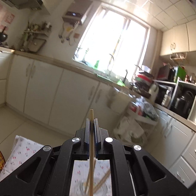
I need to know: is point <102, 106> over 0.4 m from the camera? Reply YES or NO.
YES
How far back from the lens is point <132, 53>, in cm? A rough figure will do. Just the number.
148
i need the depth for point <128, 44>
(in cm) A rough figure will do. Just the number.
144
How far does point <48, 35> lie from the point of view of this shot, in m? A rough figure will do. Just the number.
1.12
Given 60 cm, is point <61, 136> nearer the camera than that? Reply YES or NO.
NO
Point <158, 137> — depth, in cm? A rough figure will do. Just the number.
76
